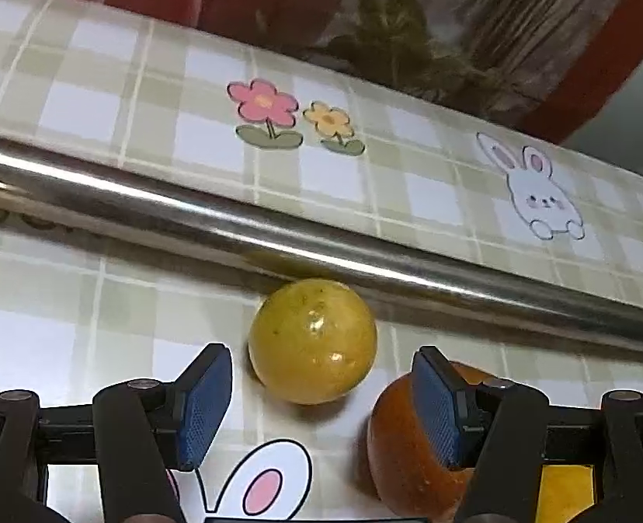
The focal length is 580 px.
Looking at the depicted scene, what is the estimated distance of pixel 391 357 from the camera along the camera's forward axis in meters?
0.24

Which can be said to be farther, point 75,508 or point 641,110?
point 641,110

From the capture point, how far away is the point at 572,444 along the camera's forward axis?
93 mm

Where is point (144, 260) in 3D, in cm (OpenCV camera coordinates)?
(-6.7, 0.0, 21.5)

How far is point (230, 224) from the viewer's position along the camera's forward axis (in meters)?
0.21

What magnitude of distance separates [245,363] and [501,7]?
455 mm

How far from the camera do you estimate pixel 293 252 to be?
0.721 feet

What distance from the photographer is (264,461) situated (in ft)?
0.64

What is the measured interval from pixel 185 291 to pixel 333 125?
0.455 feet

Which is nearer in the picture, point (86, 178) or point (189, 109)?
point (86, 178)

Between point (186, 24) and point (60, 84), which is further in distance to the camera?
point (186, 24)

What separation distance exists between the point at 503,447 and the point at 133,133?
0.22 m

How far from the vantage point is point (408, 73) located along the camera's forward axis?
566 mm

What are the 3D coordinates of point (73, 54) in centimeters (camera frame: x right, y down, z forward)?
(-12.3, -10.1, 25.6)

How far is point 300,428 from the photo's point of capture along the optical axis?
0.21 metres

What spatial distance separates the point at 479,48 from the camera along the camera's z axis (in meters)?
0.55

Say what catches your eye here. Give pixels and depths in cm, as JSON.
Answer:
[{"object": "small yellow fruit", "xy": [312, 342], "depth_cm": 19.2}]

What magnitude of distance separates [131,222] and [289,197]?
0.280 ft
